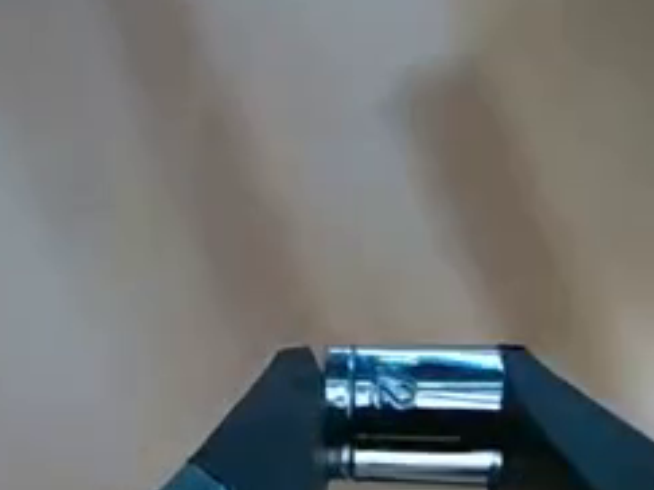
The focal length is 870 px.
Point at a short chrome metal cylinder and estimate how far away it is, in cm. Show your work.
Position in the image: (413, 397)
Edges: (415, 348), (415, 483)
Size in the image = 483 − 348 = 135 px
True size ≈ 1.5 cm
Distance from the camera = focal length × true size / size in the image = 870 × 1.5 / 135 = 9.7 cm
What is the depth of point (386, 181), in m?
0.30
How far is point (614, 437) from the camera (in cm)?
7.9
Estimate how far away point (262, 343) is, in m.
0.27
